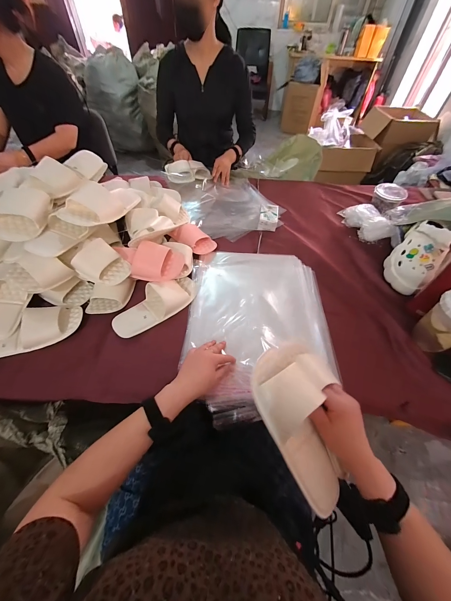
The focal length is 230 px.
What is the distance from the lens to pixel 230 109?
112.6 centimetres

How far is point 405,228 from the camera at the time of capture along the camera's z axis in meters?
0.804

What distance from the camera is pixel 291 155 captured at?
4.588 ft

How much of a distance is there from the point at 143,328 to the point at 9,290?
36.2 cm

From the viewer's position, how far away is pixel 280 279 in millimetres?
698

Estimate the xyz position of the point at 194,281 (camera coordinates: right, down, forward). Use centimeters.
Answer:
(-9.0, -5.5, 67.6)

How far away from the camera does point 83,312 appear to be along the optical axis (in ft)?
2.002

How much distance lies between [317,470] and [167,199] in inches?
33.86

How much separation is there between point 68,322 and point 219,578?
22.64 inches

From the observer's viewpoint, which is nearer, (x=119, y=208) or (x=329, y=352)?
(x=329, y=352)

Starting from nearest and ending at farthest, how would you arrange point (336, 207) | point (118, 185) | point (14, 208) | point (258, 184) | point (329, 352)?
point (329, 352) < point (14, 208) < point (118, 185) < point (336, 207) < point (258, 184)

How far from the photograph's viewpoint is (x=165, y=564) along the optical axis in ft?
0.736

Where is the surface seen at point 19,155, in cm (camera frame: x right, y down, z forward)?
(-89.9, -63.2, 101.4)

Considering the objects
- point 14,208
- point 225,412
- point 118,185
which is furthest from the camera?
point 118,185

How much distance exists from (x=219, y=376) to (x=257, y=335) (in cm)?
15.9

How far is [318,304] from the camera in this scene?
63.6 cm

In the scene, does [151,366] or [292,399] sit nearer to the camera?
[292,399]

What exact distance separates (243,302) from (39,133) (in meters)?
1.473

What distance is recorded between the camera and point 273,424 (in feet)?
1.087

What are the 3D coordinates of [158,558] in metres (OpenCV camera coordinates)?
(-0.066, 0.255, 0.229)

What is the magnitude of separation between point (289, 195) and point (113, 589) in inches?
46.87

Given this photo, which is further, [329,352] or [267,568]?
[329,352]

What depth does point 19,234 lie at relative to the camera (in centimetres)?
58.0
